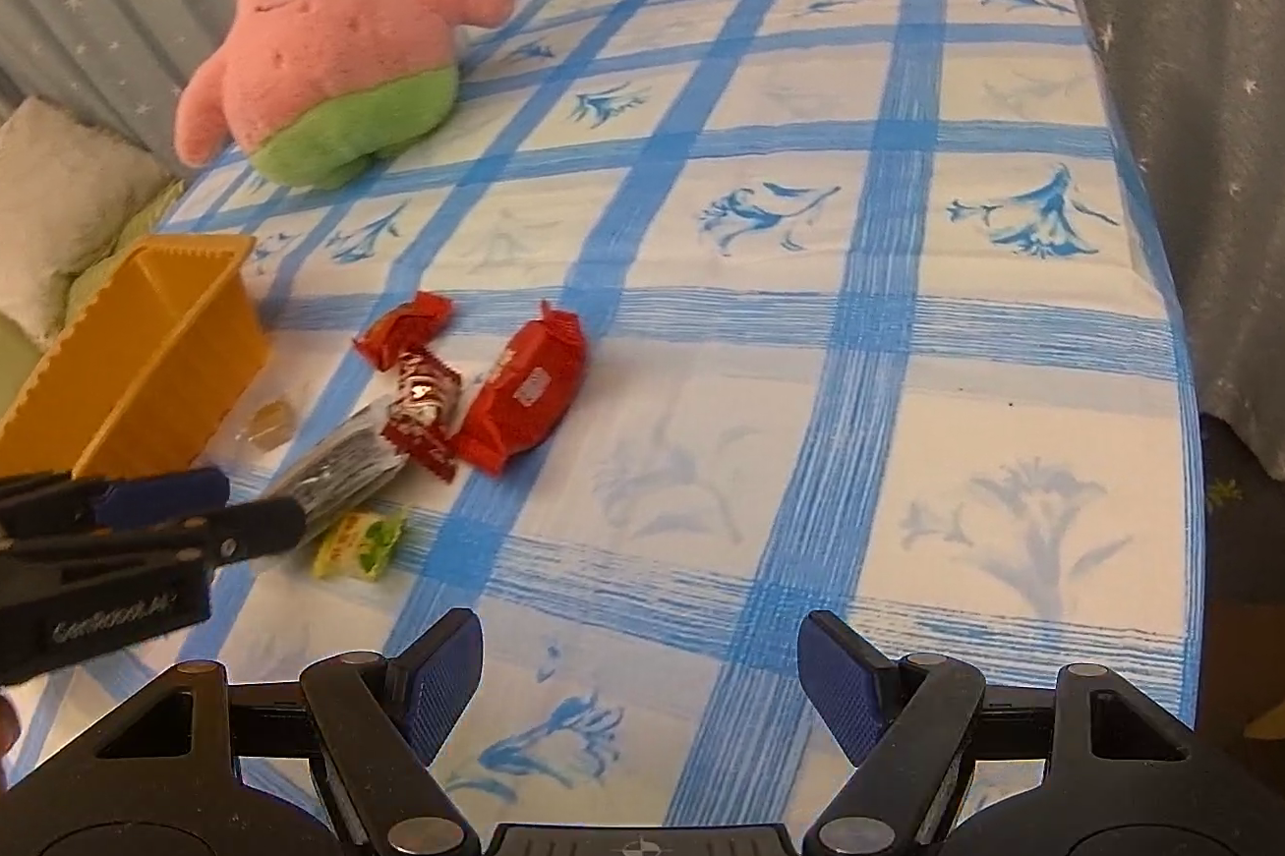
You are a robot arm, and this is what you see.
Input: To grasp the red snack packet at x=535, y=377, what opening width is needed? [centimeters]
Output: 2.9 centimetres
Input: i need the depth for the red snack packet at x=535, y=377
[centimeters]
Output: 25.0 centimetres
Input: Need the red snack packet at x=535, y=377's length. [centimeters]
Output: 6.4 centimetres
